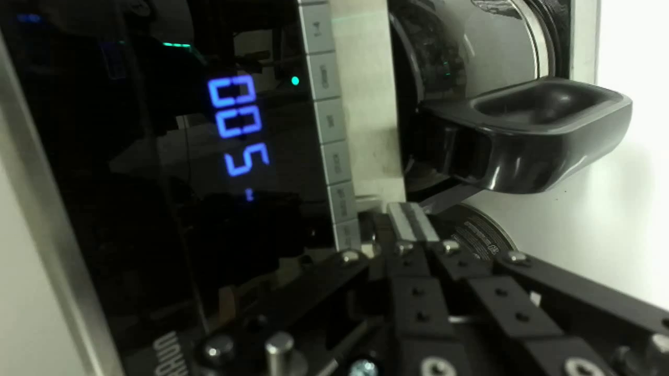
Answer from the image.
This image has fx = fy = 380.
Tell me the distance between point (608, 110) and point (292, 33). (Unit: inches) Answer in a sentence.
A straight line from point (608, 110) to point (292, 33) would be 6.4 in long.
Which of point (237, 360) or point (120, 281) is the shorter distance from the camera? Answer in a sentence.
Of point (237, 360) and point (120, 281), the one in front from the camera's view is point (237, 360).
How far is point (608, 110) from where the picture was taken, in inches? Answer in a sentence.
Point (608, 110) is at a depth of 7.5 in.
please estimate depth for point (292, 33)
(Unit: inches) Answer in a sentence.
The scene depth at point (292, 33) is 4.9 in.
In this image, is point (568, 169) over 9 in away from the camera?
no
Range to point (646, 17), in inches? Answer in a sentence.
From the viewpoint of this photo, point (646, 17) is 9.4 in away.
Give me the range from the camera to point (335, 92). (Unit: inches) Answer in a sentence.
Measured from the camera, point (335, 92) is 5.4 in away.
